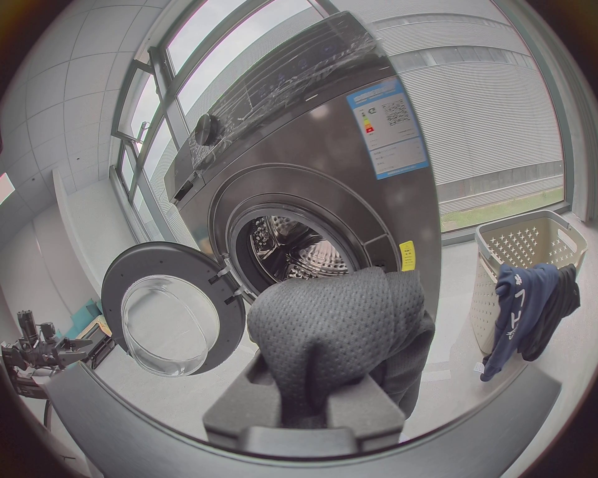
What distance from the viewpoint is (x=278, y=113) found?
18.5cm

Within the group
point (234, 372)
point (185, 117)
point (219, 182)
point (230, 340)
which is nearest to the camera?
point (219, 182)

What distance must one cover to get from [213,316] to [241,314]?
8.3 centimetres

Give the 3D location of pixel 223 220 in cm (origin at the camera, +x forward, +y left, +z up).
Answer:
(35.3, 17.7, 4.2)

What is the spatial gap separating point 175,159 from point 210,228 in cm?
20.2

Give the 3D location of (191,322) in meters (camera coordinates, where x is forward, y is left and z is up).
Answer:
(0.330, 0.273, -0.211)

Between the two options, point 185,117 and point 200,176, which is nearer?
point 200,176

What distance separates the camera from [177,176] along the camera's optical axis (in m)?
0.332

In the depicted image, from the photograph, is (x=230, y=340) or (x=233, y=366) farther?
(x=233, y=366)

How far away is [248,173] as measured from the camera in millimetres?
259

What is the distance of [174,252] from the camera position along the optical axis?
349 millimetres

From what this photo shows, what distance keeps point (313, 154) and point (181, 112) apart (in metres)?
1.820

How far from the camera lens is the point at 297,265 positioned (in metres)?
0.693

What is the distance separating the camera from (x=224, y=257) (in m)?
0.440

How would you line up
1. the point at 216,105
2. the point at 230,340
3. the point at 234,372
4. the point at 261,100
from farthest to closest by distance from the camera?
the point at 234,372, the point at 230,340, the point at 216,105, the point at 261,100

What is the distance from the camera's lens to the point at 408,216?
7.42 inches

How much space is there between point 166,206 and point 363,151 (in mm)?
2639

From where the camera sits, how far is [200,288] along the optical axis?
0.387m

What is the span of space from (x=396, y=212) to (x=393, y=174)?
49mm

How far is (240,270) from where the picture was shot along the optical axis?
42.1 cm

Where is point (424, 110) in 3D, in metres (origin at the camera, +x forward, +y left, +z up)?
(0.571, -0.651, 0.675)

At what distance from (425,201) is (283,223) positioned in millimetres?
547

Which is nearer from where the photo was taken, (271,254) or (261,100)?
(261,100)
